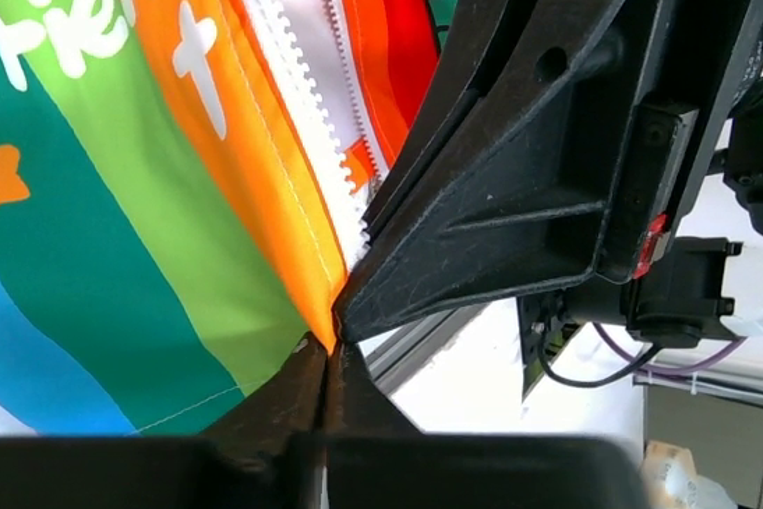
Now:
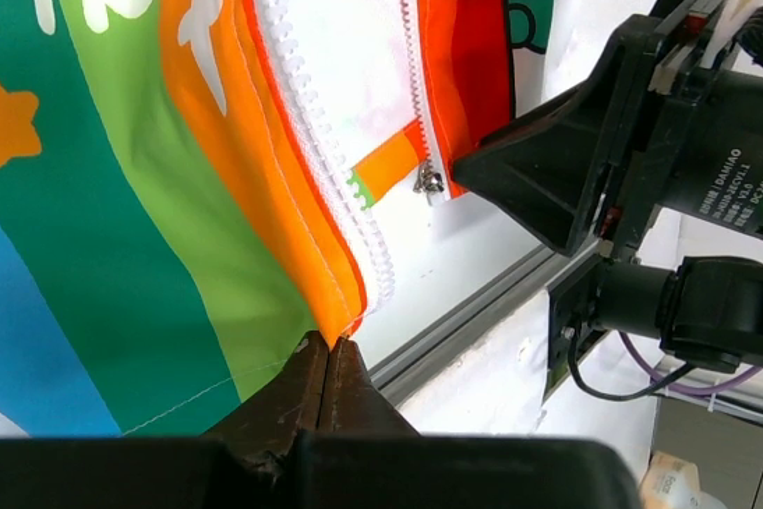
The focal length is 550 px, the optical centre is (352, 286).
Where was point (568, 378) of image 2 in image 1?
[543, 371]
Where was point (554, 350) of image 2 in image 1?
[527, 346]
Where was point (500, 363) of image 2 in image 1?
[474, 362]
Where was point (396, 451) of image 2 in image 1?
on the gripper
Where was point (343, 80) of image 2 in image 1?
hidden
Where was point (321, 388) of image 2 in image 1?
on the gripper
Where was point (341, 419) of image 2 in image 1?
on the gripper
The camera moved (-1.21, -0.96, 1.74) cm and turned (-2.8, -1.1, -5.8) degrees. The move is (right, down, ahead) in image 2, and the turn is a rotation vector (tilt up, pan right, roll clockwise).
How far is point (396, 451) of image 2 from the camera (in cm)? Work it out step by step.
In image 1: it moves with the camera, so can't triangulate
Depth by eye ≈ 3.3 cm
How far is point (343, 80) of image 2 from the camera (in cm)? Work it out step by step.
In image 1: hidden, so can't triangulate
Depth by eye ≈ 23.8 cm
